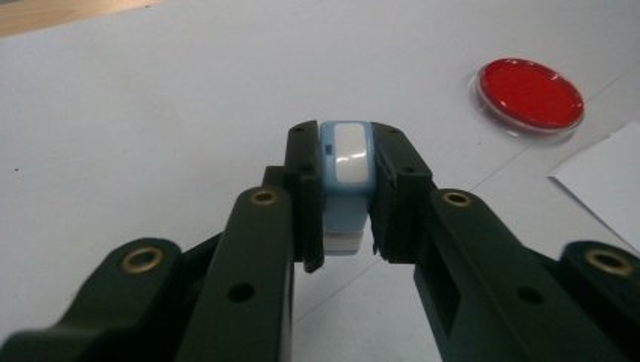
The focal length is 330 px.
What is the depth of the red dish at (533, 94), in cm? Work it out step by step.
Real span: about 7.7 cm
Opposite edges: (478, 74), (580, 119)
Span in the image = sqrt((580 - 478)^2 + (119 - 74)^2) = 111 px
Distance = focal length * real span / span in the image = 330 * 7.7 / 111 = 22.9 cm
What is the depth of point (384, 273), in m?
0.168
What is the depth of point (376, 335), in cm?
15.1
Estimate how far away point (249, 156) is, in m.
0.201
